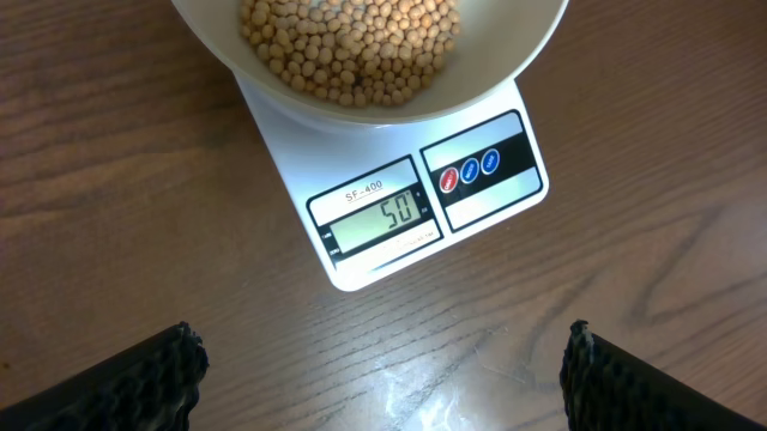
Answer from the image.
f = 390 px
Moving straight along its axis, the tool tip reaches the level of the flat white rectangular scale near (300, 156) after 14 cm.
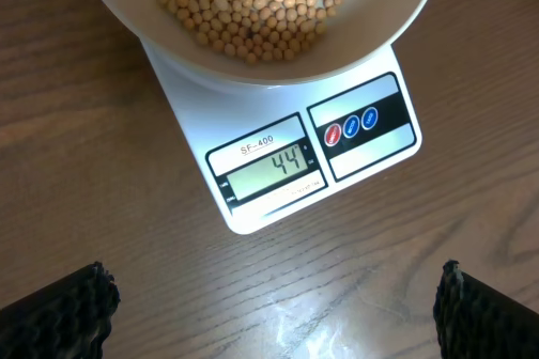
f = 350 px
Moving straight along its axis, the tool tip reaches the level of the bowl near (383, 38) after 10 cm.
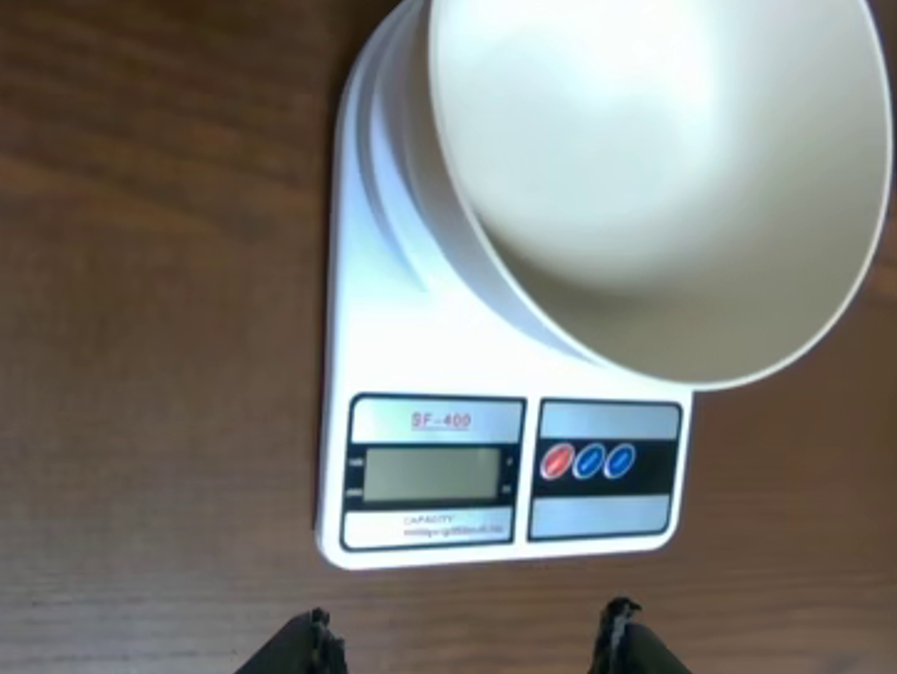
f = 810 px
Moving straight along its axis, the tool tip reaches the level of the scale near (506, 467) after 19 cm.
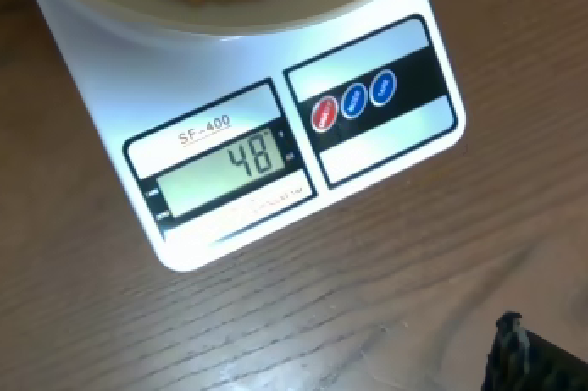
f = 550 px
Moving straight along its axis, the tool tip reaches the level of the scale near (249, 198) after 13 cm.
